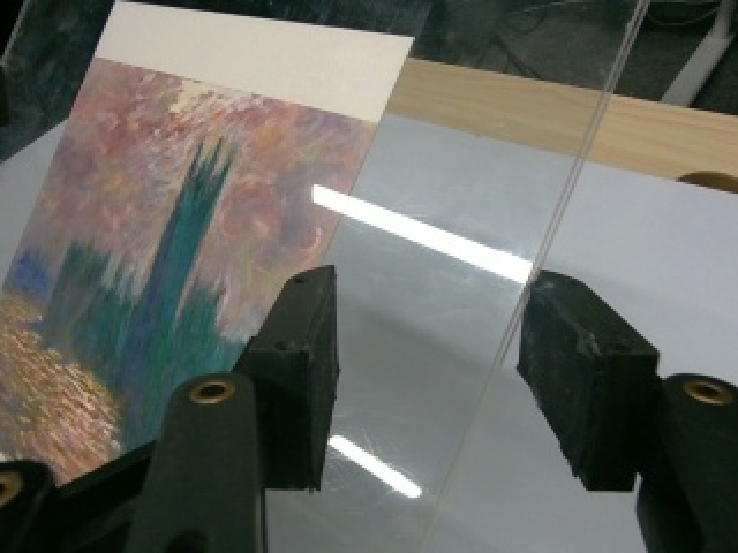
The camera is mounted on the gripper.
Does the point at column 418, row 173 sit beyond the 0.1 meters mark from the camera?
Yes.
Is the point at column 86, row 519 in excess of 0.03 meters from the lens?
Yes.
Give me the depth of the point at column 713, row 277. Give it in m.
~0.238 meters.
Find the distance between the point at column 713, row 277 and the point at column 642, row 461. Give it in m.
~0.214 meters.
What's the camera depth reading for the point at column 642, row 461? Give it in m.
~0.070 meters.
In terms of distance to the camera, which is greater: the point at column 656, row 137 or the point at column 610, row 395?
The point at column 656, row 137.
